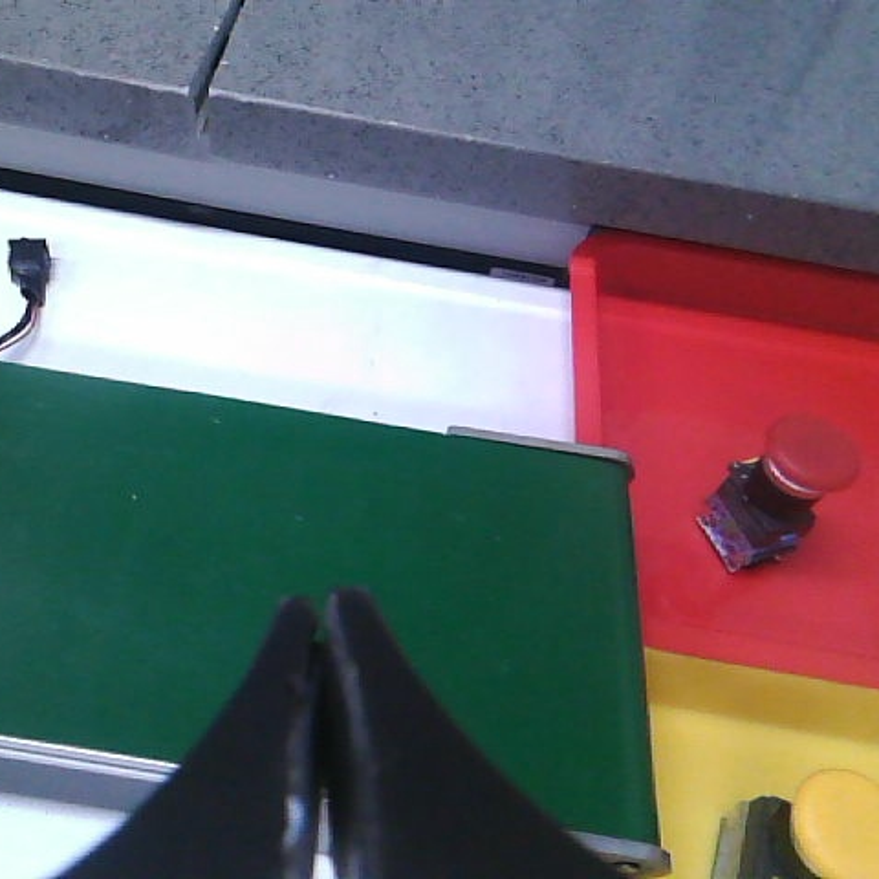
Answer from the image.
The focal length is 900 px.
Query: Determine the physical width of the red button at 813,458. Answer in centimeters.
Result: 3.8 cm
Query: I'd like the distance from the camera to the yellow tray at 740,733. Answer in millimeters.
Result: 379 mm
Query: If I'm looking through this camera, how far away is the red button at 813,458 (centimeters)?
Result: 37.4 cm
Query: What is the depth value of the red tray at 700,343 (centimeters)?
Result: 51.6 cm
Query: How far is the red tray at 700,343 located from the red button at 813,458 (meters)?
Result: 0.154 m
